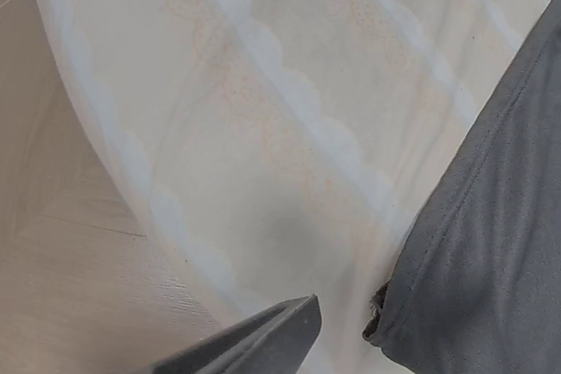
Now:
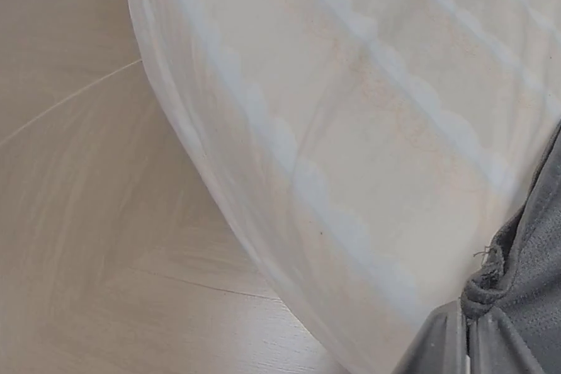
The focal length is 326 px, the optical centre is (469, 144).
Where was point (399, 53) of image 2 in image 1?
[276, 37]
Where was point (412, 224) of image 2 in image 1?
[276, 260]
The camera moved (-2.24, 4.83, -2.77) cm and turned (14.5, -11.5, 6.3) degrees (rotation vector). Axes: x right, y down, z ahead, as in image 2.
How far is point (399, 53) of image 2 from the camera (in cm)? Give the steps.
In image 1: (276, 37)
Lens distortion: too large to triangulate
Depth ≈ 18.4 cm
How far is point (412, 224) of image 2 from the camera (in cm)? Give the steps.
In image 1: (276, 260)
Lens distortion: too large to triangulate
Depth ≈ 14.0 cm
